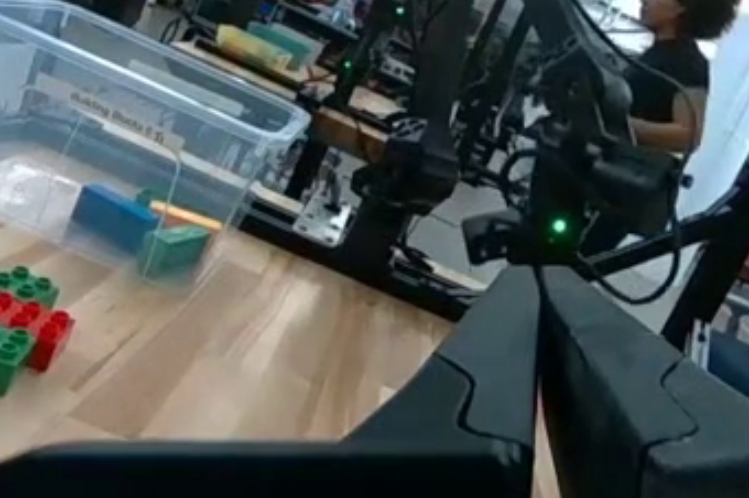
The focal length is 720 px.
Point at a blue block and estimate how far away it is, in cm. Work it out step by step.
Pixel: (106, 212)
Opposite edges: (77, 198), (146, 233)
Span in pixels = √((146 - 77)² + (233 - 198)²) = 77 px
Physical span ≈ 5.5 cm
Depth = focal length × physical span / span in pixels = 720 × 5.5 / 77 = 51.4 cm
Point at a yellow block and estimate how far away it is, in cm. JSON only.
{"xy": [175, 214], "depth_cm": 54.6}
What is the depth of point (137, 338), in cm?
47.7
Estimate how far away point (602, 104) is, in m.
0.623
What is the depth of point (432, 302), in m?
0.787
